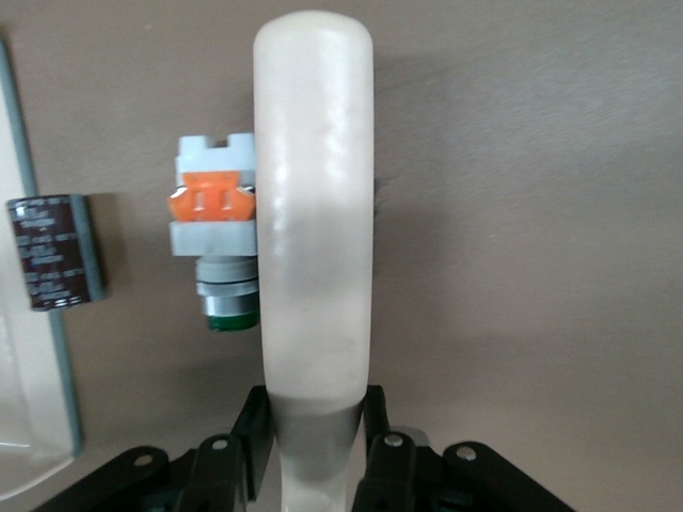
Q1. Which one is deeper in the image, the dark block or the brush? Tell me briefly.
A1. I'd go with the dark block.

